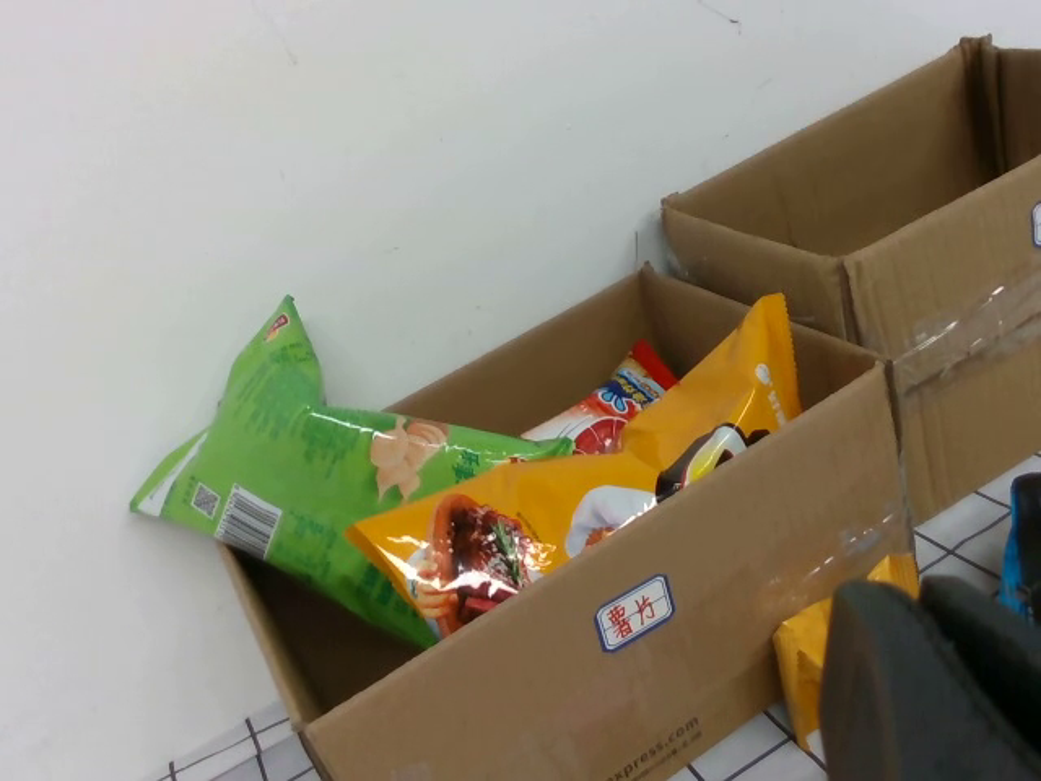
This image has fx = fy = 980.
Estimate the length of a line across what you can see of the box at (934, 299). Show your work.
Actual size: about 25.5 cm
Edges: (835, 113), (1020, 461)
Size in pixels = sqrt((1020 - 835)^2 + (461 - 113)^2) = 394 px
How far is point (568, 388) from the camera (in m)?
0.64
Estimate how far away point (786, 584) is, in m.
0.47
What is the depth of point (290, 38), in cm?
50.8
